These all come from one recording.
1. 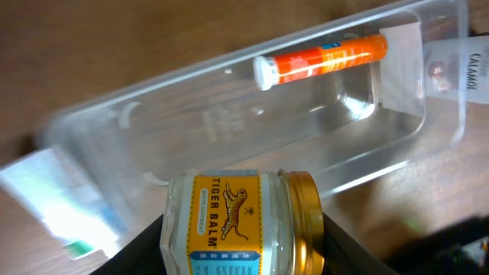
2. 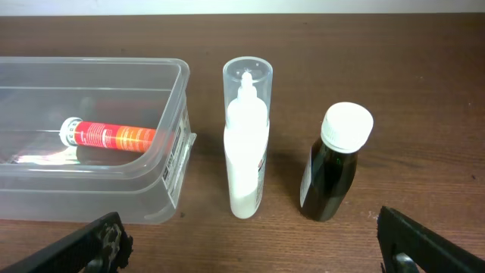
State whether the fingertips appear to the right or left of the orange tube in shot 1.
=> left
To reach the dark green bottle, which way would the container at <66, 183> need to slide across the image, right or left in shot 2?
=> right
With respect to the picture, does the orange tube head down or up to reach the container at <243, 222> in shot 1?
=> down
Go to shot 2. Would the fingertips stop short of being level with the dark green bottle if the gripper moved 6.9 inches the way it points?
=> No
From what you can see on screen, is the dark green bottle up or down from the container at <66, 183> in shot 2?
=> up
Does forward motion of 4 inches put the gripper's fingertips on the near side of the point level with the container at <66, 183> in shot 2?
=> No
